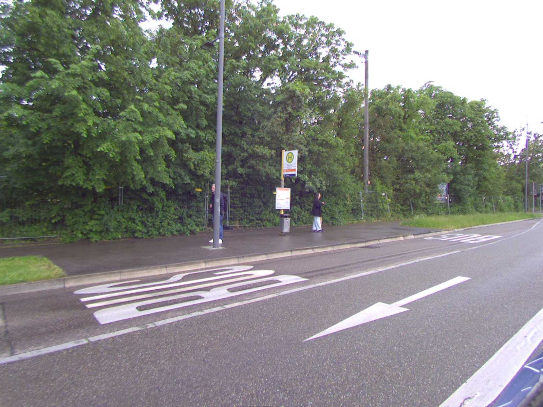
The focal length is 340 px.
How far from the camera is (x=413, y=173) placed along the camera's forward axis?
85.9 feet

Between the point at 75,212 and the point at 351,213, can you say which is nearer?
the point at 75,212

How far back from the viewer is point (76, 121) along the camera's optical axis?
29.2 feet

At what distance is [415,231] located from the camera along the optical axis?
16.0m

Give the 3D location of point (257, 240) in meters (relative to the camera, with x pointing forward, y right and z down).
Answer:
(11.62, -0.50, 1.24)

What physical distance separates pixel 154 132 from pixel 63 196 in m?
3.57

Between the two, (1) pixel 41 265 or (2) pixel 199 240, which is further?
(2) pixel 199 240

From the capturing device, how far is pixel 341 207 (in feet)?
66.2

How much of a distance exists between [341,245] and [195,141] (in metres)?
7.52

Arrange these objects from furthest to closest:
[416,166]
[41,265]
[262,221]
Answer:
[416,166], [262,221], [41,265]

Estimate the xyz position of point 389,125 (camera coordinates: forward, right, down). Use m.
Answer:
(29.53, 10.30, -6.57)

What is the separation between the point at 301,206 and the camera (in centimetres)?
1913

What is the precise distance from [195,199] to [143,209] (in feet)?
7.18

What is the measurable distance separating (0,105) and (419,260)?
13.4 m

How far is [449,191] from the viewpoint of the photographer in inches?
1313

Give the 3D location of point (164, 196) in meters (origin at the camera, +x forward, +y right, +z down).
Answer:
(13.75, -4.39, -0.26)

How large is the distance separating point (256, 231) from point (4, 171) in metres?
9.02

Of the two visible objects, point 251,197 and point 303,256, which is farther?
point 251,197

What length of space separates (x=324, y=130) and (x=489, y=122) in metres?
24.6

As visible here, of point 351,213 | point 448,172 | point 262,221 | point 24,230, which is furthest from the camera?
point 448,172

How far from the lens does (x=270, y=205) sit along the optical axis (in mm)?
17151

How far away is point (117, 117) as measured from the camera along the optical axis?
34.5ft

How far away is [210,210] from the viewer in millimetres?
11182
